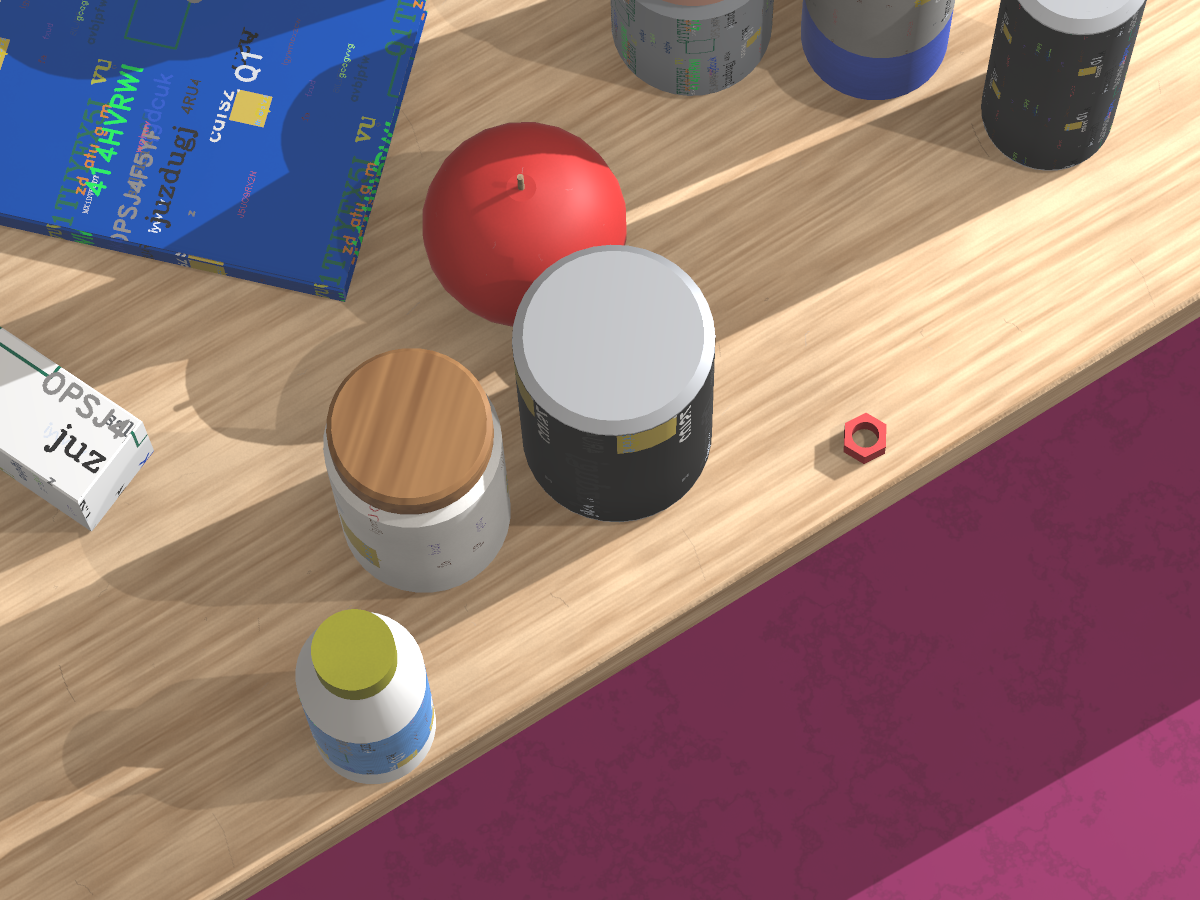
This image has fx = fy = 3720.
- Are the camera and the point at x=600, y=266 separated by more than 250 cm? (Y/N)
- N
- What's the depth of the point at x=978, y=186 in this frame? I need it in cm. A rough figure will do. Reply in plain English.
- Looking through the camera, the point at x=978, y=186 is about 149 cm away.
- Length of the straight line joining the jar located at x=417, y=470 and the nut located at x=868, y=425? I need it in cm. A rough figure will do. Reply in plain English.
- A straight line from the jar located at x=417, y=470 to the nut located at x=868, y=425 would be 20 cm long.
- I'm checking: the can located at x=615, y=382 further than 80 cm from the camera? (Y/N)
- Y
- Between the bottle located at x=366, y=696 and the can located at x=615, y=382, how far is it? I need it in cm. A rough figure will do. Reply in plain English.
- Measured in 3D, the distance from the can located at x=615, y=382 to the bottle located at x=366, y=696 is 14 cm.
